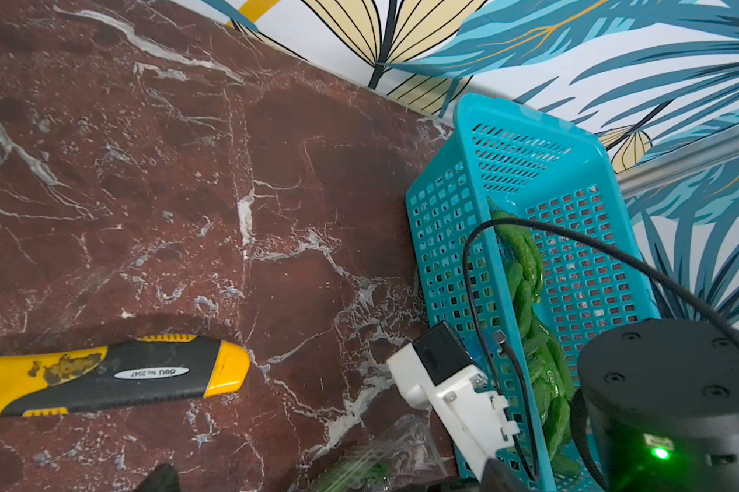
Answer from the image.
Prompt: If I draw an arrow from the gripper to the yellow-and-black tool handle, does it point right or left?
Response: left

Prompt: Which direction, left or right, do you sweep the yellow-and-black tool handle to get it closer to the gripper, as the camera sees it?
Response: right

